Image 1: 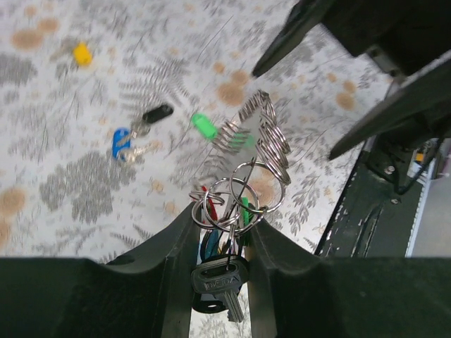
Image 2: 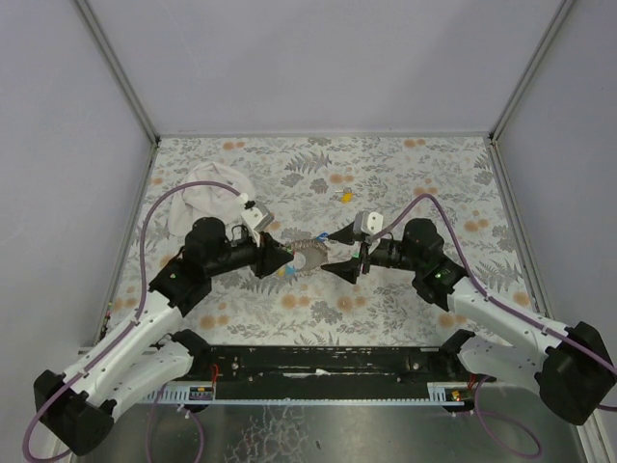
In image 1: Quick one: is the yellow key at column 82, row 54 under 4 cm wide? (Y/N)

Y

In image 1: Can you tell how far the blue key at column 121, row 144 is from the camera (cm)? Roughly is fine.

The blue key at column 121, row 144 has a depth from the camera of 37 cm.

